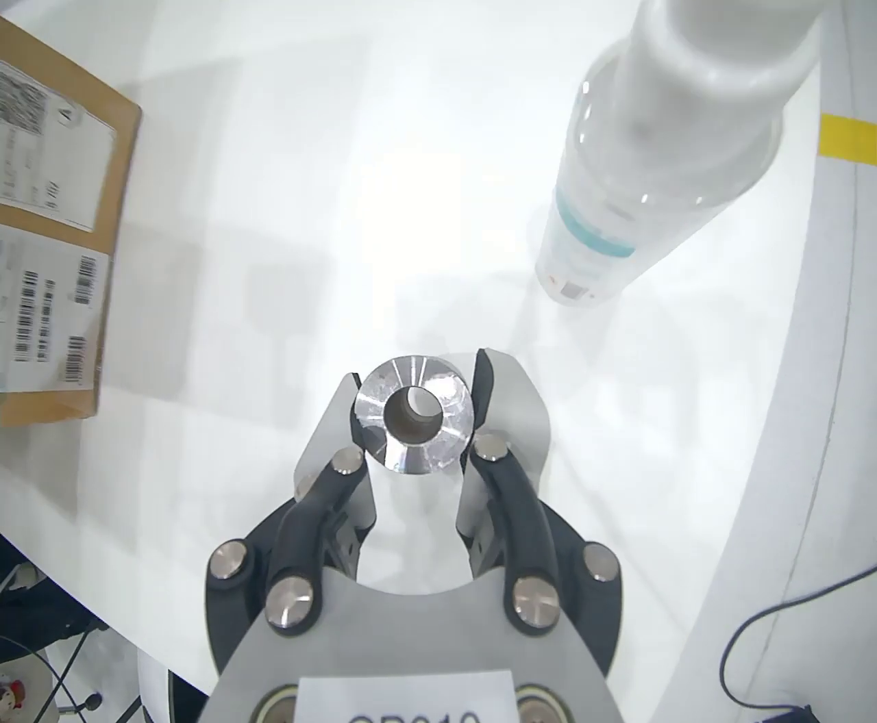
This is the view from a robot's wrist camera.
width across the small shiny metal cylinder: 35 mm
